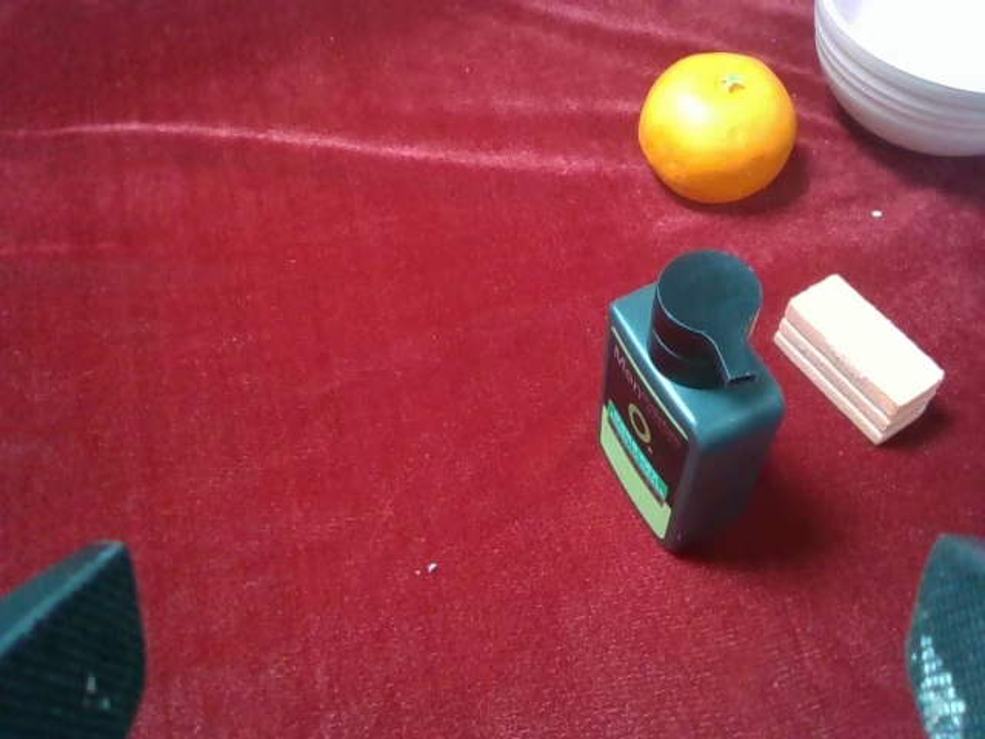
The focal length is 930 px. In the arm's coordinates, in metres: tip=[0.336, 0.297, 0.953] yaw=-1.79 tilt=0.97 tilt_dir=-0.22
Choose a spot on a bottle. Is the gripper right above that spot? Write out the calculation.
Bottle: pixel (693, 404)
Spot straight below the gripper: below the image
Offset right in the image ≈ 0.059 m
Offset up in the image ≈ 0.111 m
Image right, in the arm's axes = (cos(yaw), sin(yaw)) = (cos(-1.79), sin(-1.79)) = (-0.217, -0.976)
Image up, in the arm's axes = (-sin(yaw), cos(yaw)) = (0.976, -0.217)
Move = offset right × image right + offset up × image up = 0.059 × (-0.217, -0.976) + 0.111 × (0.976, -0.217) = (0.096, -0.082) m
New position = tip + move = (0.336, 0.297) + (0.096, -0.082) = (0.432, 0.215) m
Distance to move = √(0.096² + (-0.082)²) = 0.126 m
Lined up (within 0.02 m)? 0.126 ≥ 0.02, so no
